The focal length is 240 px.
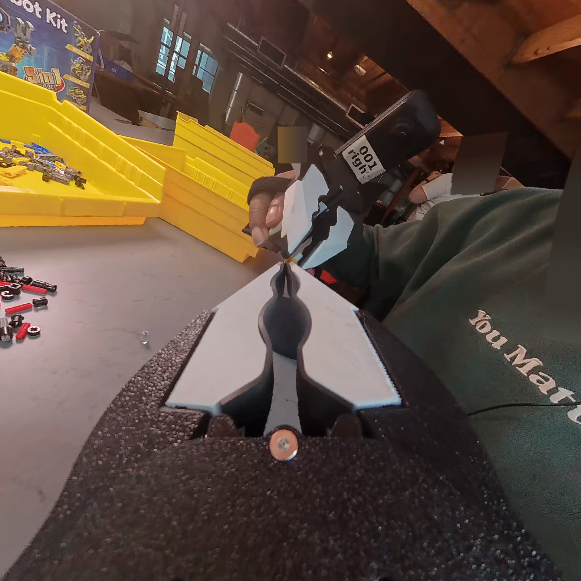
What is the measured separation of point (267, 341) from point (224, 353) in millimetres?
14

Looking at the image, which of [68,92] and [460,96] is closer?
[68,92]

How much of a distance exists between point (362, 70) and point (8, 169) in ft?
19.573

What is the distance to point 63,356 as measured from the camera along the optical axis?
0.195 meters

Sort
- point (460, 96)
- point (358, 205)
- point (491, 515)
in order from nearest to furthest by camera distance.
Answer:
1. point (491, 515)
2. point (358, 205)
3. point (460, 96)

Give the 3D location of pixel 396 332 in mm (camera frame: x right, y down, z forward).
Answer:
(130, 51, 298)

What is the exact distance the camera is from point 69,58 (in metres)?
0.446

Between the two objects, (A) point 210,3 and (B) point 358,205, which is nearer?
(B) point 358,205

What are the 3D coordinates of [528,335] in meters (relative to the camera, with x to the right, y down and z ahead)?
(0.198, 0.037, 0.202)

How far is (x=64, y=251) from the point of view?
285 millimetres

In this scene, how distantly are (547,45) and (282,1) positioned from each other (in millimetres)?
3424

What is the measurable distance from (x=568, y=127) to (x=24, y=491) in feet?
18.583

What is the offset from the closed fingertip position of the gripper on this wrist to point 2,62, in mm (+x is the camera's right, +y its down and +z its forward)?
(-456, -346, 233)

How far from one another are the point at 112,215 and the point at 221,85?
5.321 meters

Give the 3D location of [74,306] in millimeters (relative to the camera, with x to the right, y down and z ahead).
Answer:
(-208, 15, 235)

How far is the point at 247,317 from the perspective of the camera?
3.67 inches

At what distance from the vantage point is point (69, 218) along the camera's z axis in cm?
31.4

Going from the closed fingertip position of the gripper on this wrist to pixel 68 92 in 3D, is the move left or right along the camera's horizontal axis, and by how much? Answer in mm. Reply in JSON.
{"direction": "left", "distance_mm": 430}

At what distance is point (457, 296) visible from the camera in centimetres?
27.0

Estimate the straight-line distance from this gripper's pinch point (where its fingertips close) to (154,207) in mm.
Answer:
349

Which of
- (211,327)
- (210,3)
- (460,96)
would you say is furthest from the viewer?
(210,3)

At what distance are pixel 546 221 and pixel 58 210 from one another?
544 mm

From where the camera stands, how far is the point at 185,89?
12.970ft

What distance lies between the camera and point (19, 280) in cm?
22.3

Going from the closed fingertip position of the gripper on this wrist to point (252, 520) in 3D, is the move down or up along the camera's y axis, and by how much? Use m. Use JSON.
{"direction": "down", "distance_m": 0.054}

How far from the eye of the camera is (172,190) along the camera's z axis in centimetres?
43.6
